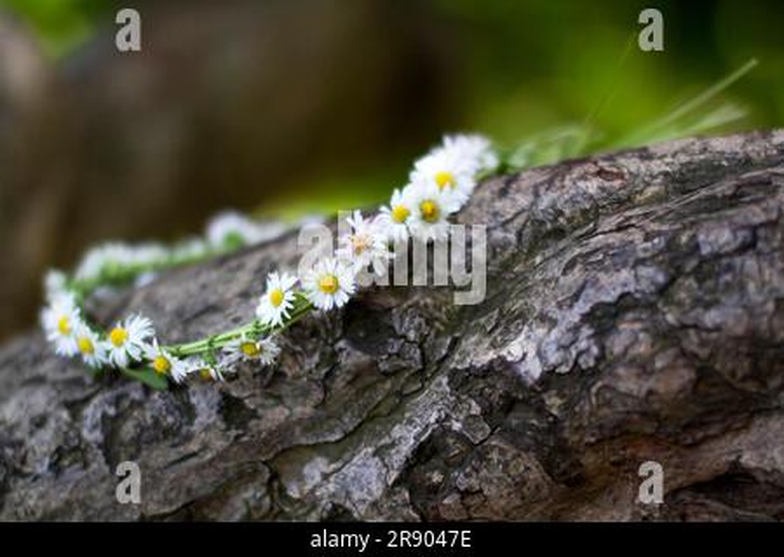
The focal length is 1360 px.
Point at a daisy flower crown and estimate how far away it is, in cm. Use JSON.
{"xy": [281, 289], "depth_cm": 46.4}
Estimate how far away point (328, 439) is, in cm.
46.8
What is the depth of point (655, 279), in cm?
41.6
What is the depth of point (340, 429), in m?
0.467
